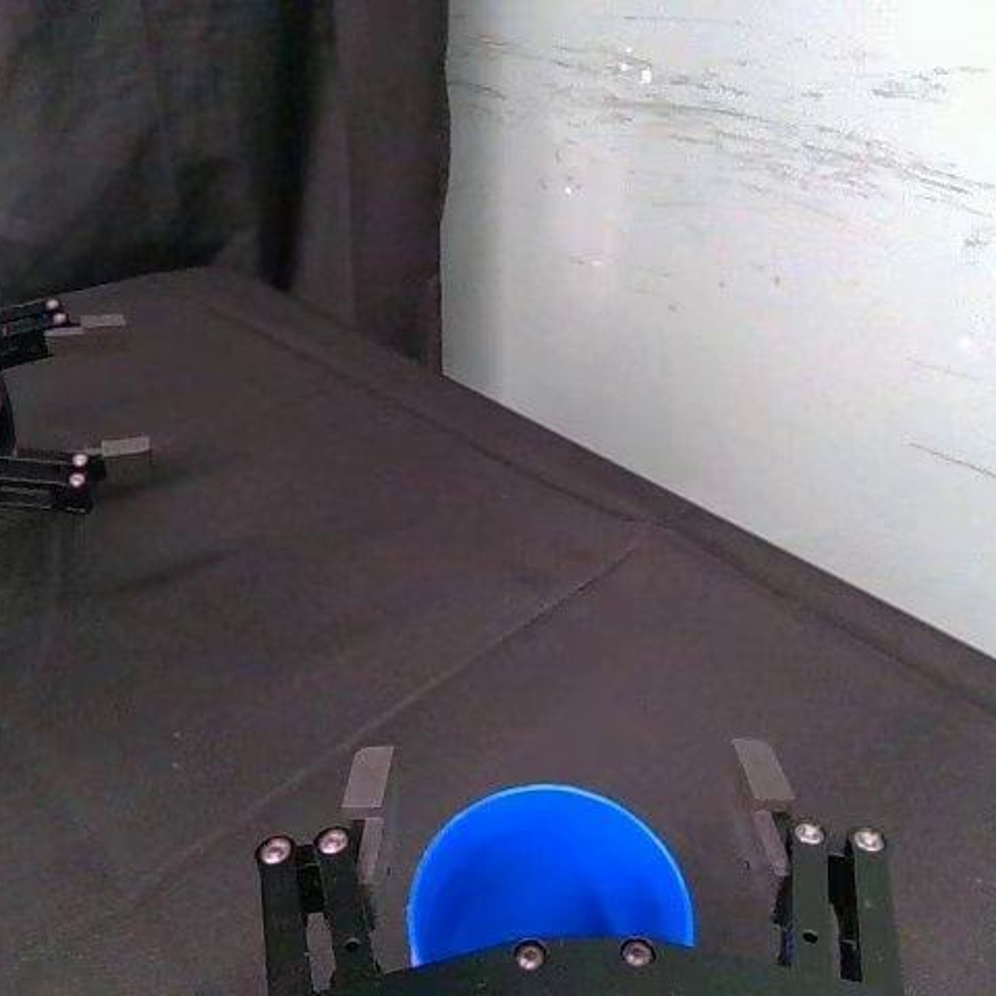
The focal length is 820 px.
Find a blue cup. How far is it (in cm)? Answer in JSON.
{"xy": [540, 860], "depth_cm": 22.5}
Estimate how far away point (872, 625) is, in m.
0.395
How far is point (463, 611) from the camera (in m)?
0.400
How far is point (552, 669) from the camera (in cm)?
36.9
